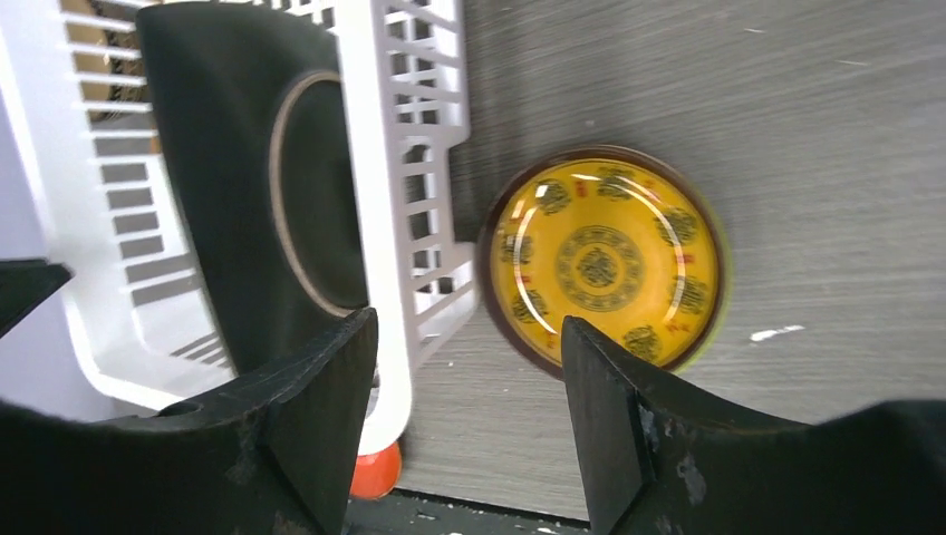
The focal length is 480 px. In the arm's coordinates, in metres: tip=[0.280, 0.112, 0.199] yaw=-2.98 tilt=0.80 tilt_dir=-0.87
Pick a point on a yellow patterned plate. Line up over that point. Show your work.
Yellow patterned plate: pixel (602, 239)
Spot straight below the gripper: (601, 242)
Offset right in the image ≈ 0.001 m
Offset up in the image ≈ 0.002 m
Image right, in the arm's axes = (cos(yaw), sin(yaw)) = (cos(-2.98), sin(-2.98)) = (-0.987, -0.161)
Image up, in the arm's axes = (-sin(yaw), cos(yaw)) = (0.161, -0.987)
Move = offset right × image right + offset up × image up = 0.001 × (-0.987, -0.161) + 0.002 × (0.161, -0.987) = (-0.001, -0.002) m
New position = tip + move = (0.280, 0.112) + (-0.001, -0.002) = (0.279, 0.110) m
Distance to move = √((-0.001)² + (-0.002)²) = 0.002 m
Lined up before moving (within 0.02 m)? 0.002 < 0.02, so yes
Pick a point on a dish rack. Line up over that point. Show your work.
Dish rack: pixel (148, 348)
Spot straight below the gripper: (601, 242)
Offset right in the image ≈ -0.343 m
Offset up in the image ≈ -0.102 m
Image right, in the arm's axes = (cos(yaw), sin(yaw)) = (cos(-2.98), sin(-2.98)) = (-0.987, -0.161)
Image up, in the arm's axes = (-sin(yaw), cos(yaw)) = (0.161, -0.987)
Move = offset right × image right + offset up × image up = -0.343 × (-0.987, -0.161) + (-0.102) × (0.161, -0.987) = (0.322, 0.156) m
New position = tip + move = (0.280, 0.112) + (0.322, 0.156) = (0.602, 0.268) m
Distance to move = √(0.322² + 0.156²) = 0.358 m
Lined up before moving (within 0.02 m)? 0.358 ≥ 0.02, so no
